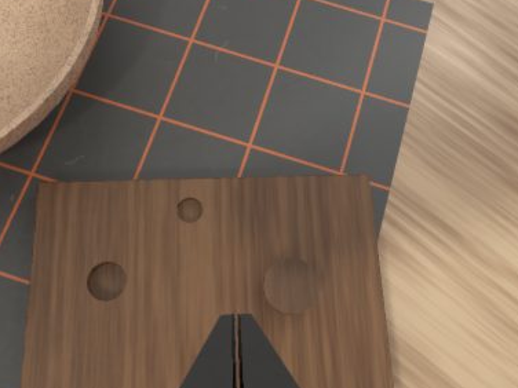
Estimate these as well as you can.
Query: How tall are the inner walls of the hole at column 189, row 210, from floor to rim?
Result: approximately 3 millimetres
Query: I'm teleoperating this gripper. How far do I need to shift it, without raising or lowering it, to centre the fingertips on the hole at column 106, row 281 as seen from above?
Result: approximately 54 millimetres
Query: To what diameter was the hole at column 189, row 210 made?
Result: approximately 11 millimetres
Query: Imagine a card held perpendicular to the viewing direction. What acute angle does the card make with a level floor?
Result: approximately 17°
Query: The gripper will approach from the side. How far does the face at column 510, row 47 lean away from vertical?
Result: approximately 90°
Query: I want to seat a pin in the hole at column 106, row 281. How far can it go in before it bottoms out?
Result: approximately 5 millimetres
